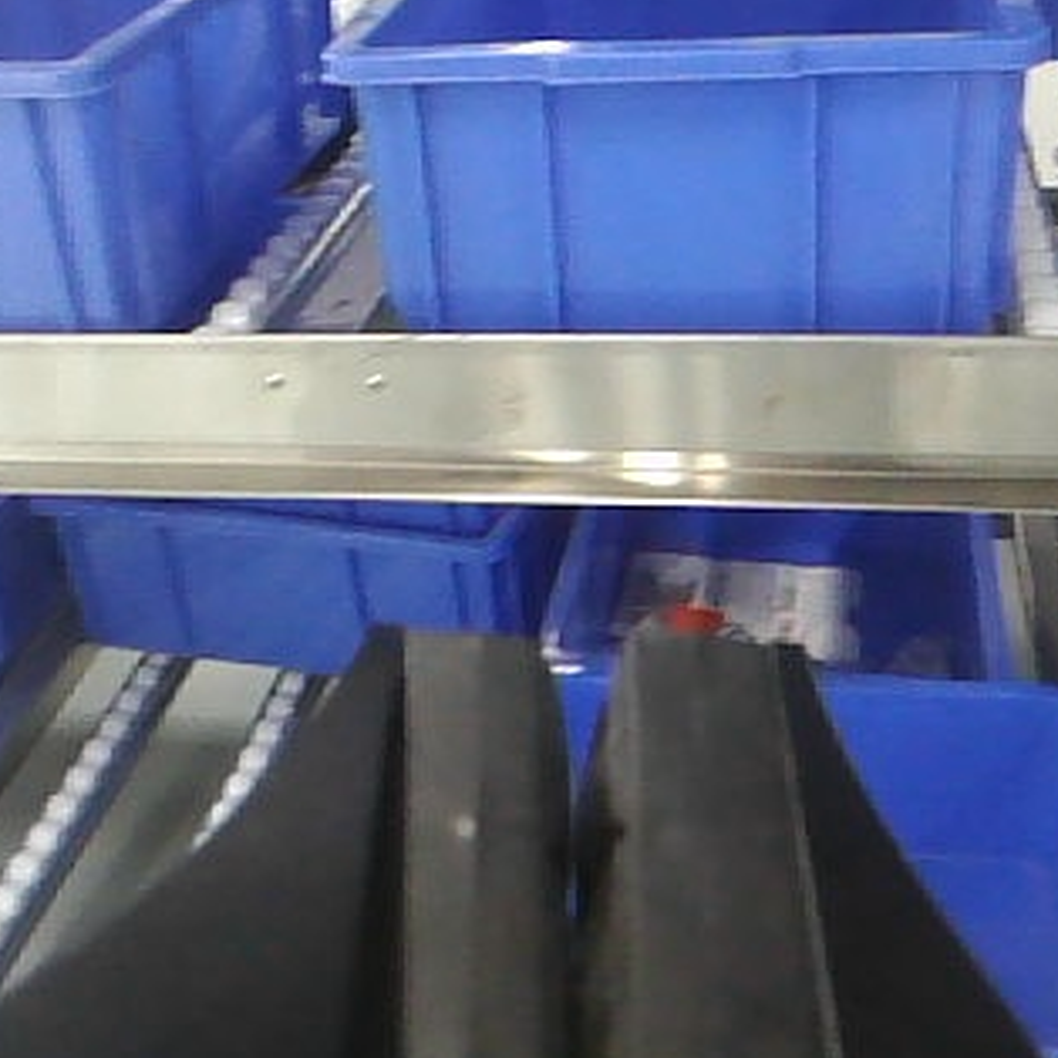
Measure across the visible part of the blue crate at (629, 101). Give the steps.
True size ≈ 31.1 cm
Endpoints: (362, 101), (1019, 101)
Size in the image = 1019 - 362 = 657 px
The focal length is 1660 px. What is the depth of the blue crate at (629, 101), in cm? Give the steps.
Depth = focal length × true size / size in the image = 1660 × 31.1 / 657 = 78.6 cm
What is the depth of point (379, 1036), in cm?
7.8
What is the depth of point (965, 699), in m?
1.161
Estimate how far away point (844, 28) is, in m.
1.213
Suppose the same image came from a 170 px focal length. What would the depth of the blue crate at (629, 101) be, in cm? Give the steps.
Depth = focal length × true size / size in the image = 170 × 31.1 / 657 = 8.0 cm
